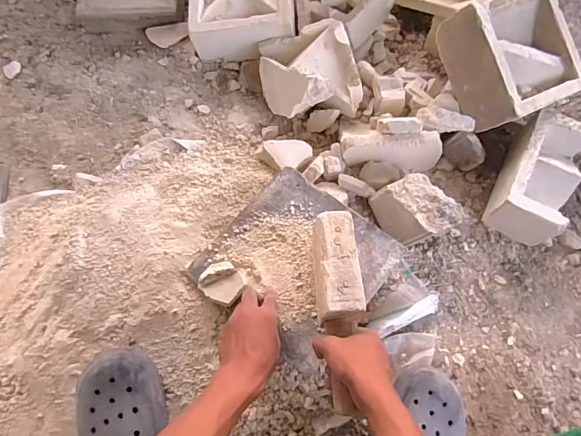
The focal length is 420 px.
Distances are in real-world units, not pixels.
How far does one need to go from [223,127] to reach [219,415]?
0.537 metres

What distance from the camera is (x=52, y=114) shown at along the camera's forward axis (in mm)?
823

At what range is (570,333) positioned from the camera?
26.24 inches

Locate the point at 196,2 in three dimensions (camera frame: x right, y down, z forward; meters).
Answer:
(-0.182, -0.417, 0.815)

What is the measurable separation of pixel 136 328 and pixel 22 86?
58.6cm

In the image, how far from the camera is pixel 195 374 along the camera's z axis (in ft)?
1.985

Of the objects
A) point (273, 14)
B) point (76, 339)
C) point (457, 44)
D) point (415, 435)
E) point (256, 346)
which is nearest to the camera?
point (415, 435)

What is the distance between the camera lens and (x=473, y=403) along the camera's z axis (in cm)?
62.9

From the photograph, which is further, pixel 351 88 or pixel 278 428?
pixel 351 88

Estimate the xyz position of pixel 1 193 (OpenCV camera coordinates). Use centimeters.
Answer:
(-52.2, -4.4, 75.6)

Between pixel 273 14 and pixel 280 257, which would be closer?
pixel 280 257

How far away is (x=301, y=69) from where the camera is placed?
2.451 feet

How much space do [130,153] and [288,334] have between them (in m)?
0.438

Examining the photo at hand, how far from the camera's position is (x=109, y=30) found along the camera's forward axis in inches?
34.52

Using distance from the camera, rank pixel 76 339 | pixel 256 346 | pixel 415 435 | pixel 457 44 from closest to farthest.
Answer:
1. pixel 415 435
2. pixel 256 346
3. pixel 76 339
4. pixel 457 44

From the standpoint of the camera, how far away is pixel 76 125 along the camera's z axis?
2.680 ft

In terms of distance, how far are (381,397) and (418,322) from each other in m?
0.274

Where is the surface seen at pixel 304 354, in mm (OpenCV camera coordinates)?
(19, 190, 583)

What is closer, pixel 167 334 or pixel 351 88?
pixel 167 334

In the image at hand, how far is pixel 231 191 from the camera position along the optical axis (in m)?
0.695

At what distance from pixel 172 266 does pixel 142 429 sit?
219 mm

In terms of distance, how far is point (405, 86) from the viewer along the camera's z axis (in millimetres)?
799

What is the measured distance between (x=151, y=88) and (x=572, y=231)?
82.3 cm
